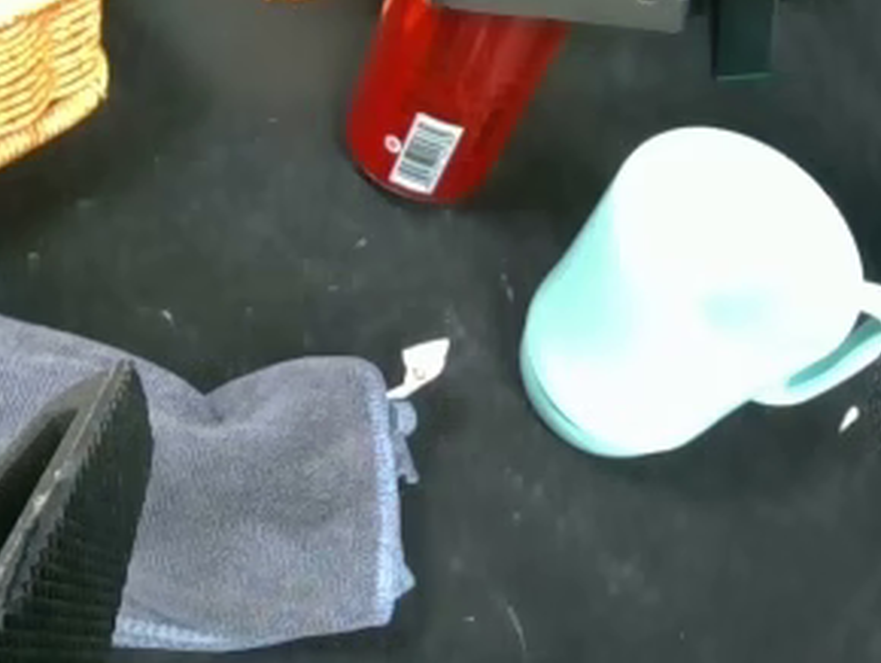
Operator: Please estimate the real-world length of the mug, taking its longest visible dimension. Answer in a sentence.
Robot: The true length of the mug, not its pixel size, is 11.2 cm.
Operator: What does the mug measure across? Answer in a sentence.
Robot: The physical width of the mug comes out to 7.8 cm.
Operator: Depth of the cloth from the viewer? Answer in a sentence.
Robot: From the lens, the cloth is about 25.3 cm away.
